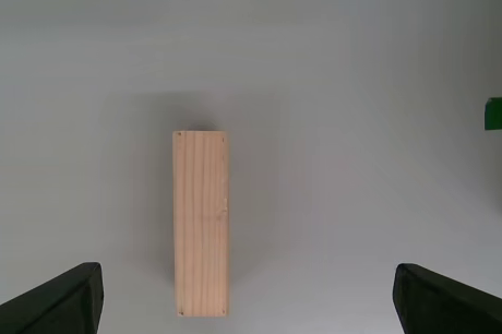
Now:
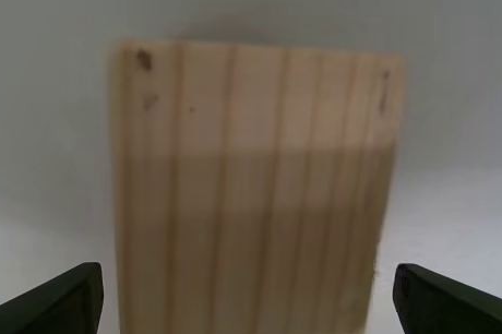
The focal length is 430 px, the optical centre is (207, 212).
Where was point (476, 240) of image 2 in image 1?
[294, 203]
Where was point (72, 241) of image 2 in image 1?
[144, 209]
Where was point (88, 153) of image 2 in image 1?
[152, 175]
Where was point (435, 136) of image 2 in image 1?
[271, 165]
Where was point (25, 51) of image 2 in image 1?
[132, 143]
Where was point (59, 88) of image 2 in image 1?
[143, 154]
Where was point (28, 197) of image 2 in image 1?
[130, 192]
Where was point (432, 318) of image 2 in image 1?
on the gripper
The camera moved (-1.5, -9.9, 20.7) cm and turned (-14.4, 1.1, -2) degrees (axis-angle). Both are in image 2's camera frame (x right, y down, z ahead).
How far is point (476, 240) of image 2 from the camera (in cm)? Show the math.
Match in image 1: (294, 203)
Lens distortion: small
Corrected for the turn = (294, 203) rotated by (14.4, -1.1, 2) degrees = (291, 95)
Parallax in x = 291 - 476 = -185 px
Pixels from centre = 291 - 207 = 84 px
Depth = (focal length * move right - pixels from centre * move ahead) / parallax = (430 * (-1.5) - 84 * 20.7) / (-185) = (-645 - 1738.8) / (-185) = -2383.8 / (-185) = 12.9 cm
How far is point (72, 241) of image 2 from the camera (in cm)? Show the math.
Match in image 1: (144, 209)
Lens distortion: small
Corrected for the turn = (144, 209) rotated by (14.4, -1.1, 2) degrees = (135, 96)
Parallax in y = 96 - 241 = -145 px
Pixels from centre = 96 - 212 = -116 px
Depth = (focal length * move down - pixels from centre * move ahead) / parallax = (430 * (-9.9) - (-116) * 20.7) / (-145) = (-4257 - (-2401.2)) / (-145) = -1855.8 / (-145) = 12.8 cm
